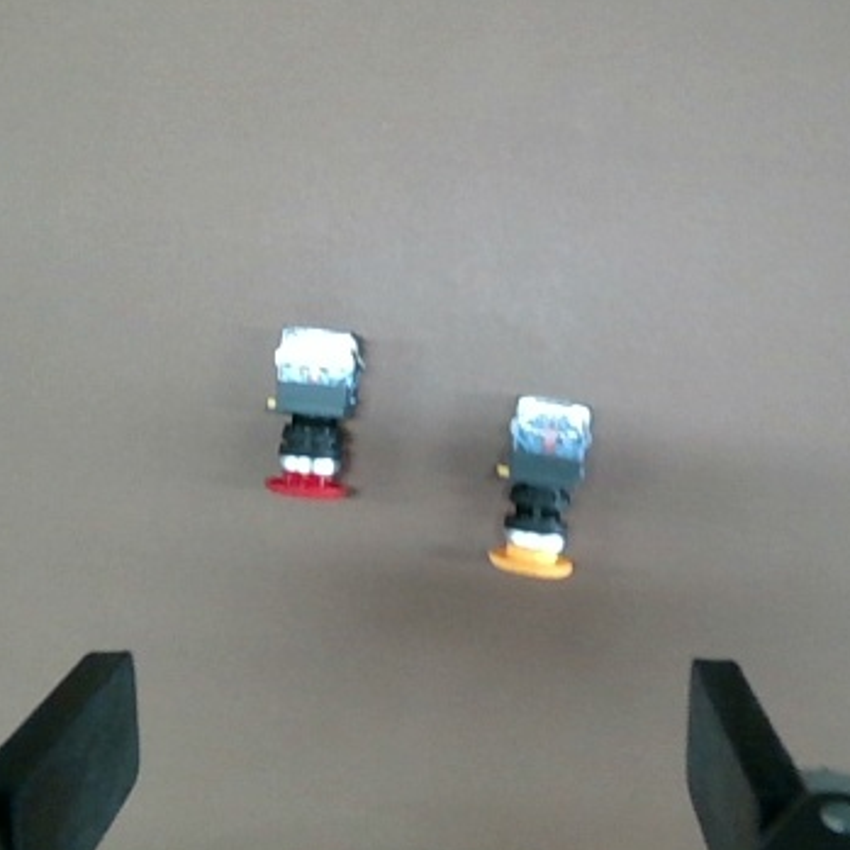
Given the gripper's current pointing direction, how far ahead of the fingertips is the red-capped button near (x=312, y=412)?
~266 mm.
In this wrist-cam shot, is the red-capped button near (x=312, y=412) on the left or the right side of the fingers?
Left.
